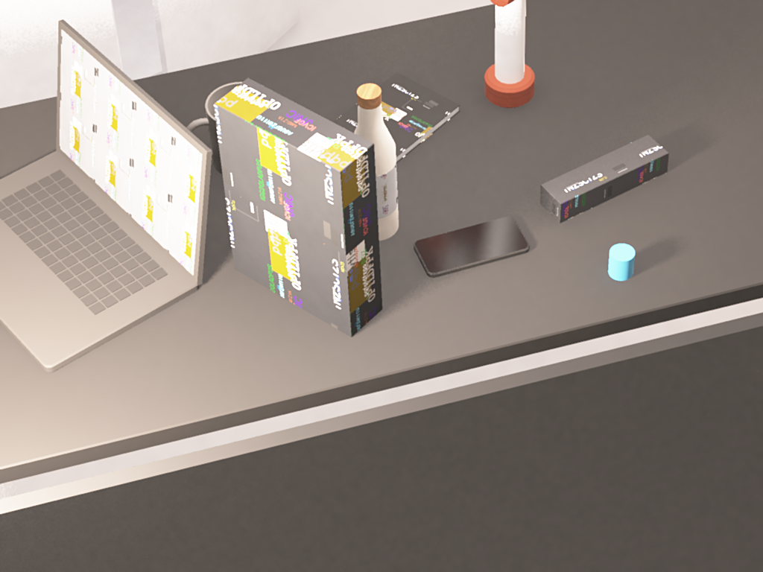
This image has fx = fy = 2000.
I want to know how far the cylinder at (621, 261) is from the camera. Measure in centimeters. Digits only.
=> 254
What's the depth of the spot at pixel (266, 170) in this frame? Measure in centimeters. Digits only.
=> 241
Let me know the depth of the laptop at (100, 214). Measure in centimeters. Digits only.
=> 267
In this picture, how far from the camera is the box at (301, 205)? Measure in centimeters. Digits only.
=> 241
